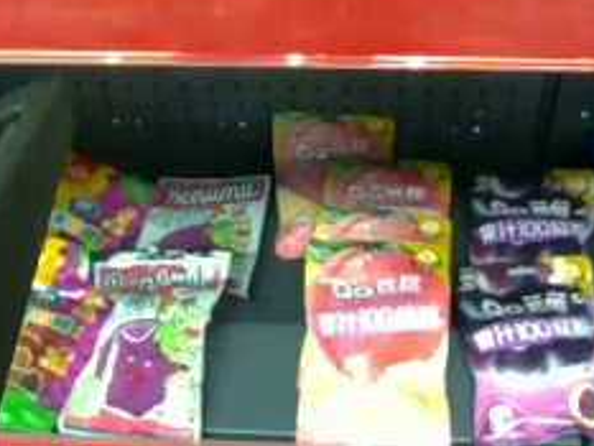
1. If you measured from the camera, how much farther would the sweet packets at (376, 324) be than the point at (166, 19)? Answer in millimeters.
~335 mm
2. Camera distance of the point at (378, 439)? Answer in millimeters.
~606 mm
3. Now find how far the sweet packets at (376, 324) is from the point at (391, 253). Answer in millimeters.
~59 mm
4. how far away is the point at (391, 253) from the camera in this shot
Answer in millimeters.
~661 mm
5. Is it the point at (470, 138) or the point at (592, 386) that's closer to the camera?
the point at (592, 386)
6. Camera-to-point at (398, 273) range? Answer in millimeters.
~652 mm
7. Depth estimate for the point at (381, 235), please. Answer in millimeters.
~680 mm
